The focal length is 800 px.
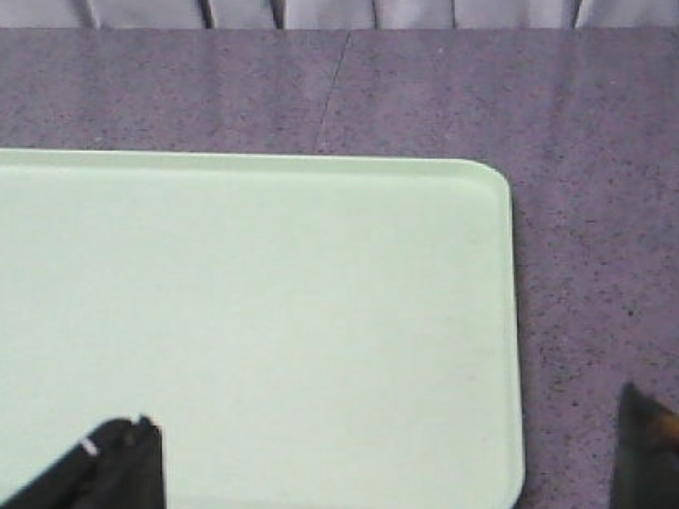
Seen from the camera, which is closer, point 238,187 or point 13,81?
point 238,187

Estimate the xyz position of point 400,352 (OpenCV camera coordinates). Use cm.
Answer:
(2.9, 4.6, 38.0)

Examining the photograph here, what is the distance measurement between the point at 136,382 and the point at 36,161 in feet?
0.705

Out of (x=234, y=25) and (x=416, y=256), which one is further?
(x=234, y=25)

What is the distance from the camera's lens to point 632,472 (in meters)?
0.106

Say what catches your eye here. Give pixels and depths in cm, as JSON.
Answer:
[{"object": "light-green tray", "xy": [175, 319], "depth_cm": 40.6}]

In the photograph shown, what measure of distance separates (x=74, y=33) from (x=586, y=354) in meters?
0.544

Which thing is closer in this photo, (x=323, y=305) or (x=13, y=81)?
(x=323, y=305)

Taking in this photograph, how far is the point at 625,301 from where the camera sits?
402 mm

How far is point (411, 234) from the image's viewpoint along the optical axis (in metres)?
0.451

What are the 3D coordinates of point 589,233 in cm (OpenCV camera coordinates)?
(14.0, -1.2, 44.7)

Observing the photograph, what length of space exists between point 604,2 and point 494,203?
0.929 ft

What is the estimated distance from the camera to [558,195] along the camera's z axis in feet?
1.568

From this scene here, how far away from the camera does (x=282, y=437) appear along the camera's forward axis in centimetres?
34.5

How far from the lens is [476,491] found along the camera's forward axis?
0.317 meters

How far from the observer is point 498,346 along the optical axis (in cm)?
37.9

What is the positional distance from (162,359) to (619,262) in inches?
9.45

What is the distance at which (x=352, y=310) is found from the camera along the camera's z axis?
0.405 meters
